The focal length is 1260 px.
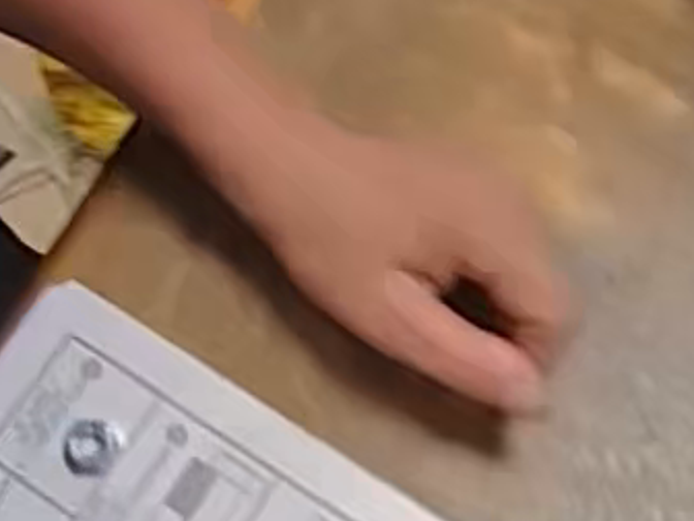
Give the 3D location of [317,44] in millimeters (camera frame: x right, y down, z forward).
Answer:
(-12, -86, 495)

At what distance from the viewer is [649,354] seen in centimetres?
44.6

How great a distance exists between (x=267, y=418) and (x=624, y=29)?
209 millimetres

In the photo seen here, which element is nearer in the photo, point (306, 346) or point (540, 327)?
point (540, 327)

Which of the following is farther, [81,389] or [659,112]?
[659,112]

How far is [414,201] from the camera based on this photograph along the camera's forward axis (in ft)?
1.352

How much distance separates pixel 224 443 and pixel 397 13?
0.186m

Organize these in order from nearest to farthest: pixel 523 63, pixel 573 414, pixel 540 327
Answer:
pixel 540 327 → pixel 573 414 → pixel 523 63

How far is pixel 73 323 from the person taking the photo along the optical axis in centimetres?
43.6

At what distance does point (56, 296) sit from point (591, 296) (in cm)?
19.1

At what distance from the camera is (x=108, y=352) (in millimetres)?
433

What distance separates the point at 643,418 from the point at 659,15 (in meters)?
0.163

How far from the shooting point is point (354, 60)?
1.619 ft

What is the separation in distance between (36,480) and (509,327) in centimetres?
16.5

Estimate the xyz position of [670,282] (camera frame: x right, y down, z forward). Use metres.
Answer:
(0.116, 0.008, 0.456)

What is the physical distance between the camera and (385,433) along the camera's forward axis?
44.5 cm

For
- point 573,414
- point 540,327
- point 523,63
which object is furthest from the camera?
point 523,63

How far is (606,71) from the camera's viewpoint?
48.9 cm

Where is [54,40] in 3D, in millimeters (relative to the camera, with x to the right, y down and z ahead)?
(-101, -76, 430)

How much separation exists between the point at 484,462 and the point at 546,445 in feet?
0.073

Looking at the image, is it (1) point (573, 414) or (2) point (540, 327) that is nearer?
(2) point (540, 327)

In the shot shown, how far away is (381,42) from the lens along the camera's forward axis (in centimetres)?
49.5

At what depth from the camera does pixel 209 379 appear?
430 millimetres
